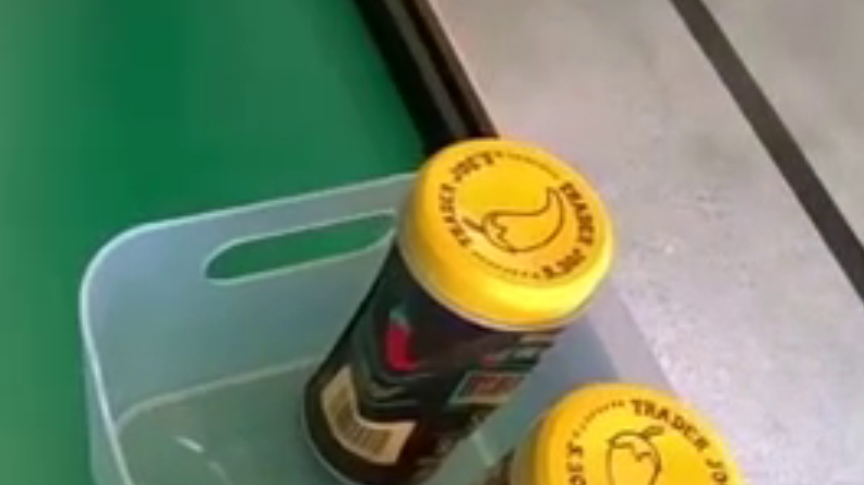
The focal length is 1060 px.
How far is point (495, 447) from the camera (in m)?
0.344
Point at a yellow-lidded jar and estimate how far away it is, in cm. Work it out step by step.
Location: (492, 270)
Endpoints: (377, 280), (533, 363)
Span in pixels = √((533 - 377)² + (363 - 280)²) = 177 px
Real span ≈ 4.4 cm
Depth = focal length × real span / span in pixels = 1060 × 4.4 / 177 = 26.4 cm
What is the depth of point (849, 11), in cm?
202.7
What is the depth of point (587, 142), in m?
1.657
